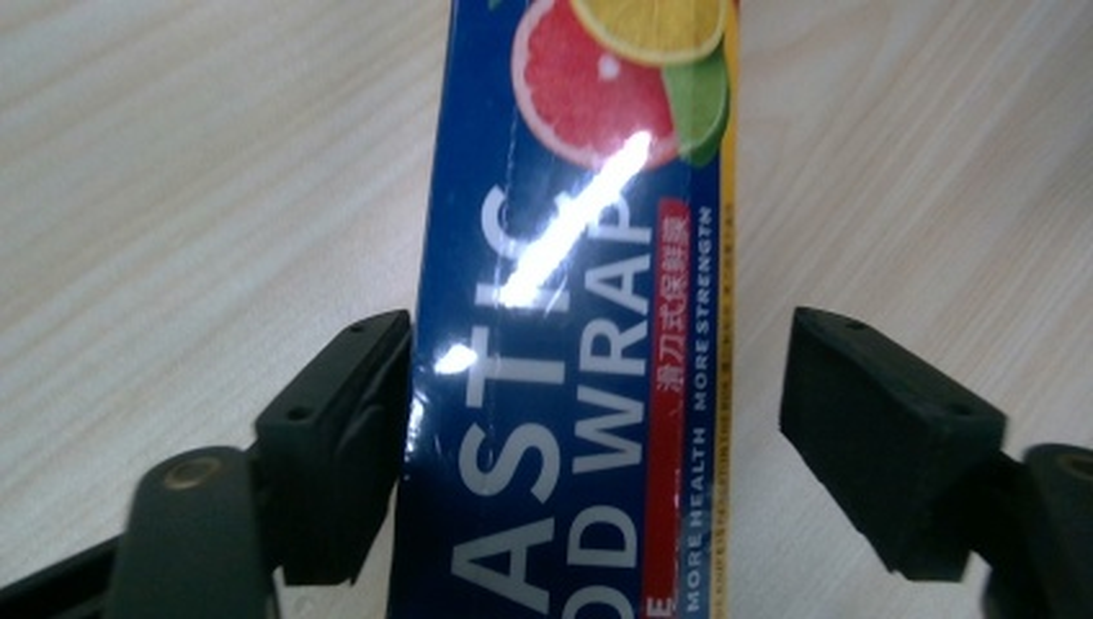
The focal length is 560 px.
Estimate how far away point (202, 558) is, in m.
0.049
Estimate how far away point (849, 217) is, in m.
0.157
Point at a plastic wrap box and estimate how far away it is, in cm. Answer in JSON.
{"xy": [581, 321], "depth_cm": 8.1}
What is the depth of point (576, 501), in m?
0.077
